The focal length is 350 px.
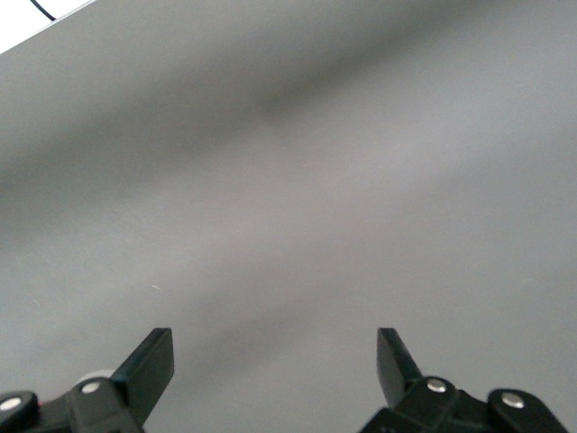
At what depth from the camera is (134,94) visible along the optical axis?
1.279ft

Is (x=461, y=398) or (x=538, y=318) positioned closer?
(x=461, y=398)

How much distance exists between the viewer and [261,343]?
1.432 ft

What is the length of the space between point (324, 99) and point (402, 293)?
25.2 centimetres

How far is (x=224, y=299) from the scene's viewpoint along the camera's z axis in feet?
1.403

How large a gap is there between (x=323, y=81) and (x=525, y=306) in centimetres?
37.3

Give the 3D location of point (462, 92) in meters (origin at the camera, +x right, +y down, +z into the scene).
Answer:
(0.197, -0.144, 0.397)

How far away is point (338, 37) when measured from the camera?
1.266 feet

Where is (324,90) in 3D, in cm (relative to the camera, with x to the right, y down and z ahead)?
(3.8, -14.4, 39.5)

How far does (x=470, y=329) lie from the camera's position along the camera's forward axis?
439 mm

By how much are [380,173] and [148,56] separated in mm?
294

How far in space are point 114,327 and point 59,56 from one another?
0.319 meters

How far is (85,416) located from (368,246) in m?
0.363

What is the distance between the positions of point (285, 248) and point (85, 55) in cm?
31.1

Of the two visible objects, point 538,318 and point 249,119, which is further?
point 538,318

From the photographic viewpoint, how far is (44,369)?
1.440ft

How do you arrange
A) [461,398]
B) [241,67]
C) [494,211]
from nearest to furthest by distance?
[461,398] → [241,67] → [494,211]

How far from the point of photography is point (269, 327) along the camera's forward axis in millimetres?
434

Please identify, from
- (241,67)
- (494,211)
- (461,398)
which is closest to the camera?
(461,398)

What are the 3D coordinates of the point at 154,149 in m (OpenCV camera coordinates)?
(-0.157, -0.079, 0.400)

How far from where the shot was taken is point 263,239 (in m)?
0.418

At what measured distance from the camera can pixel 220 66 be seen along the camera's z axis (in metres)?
0.388
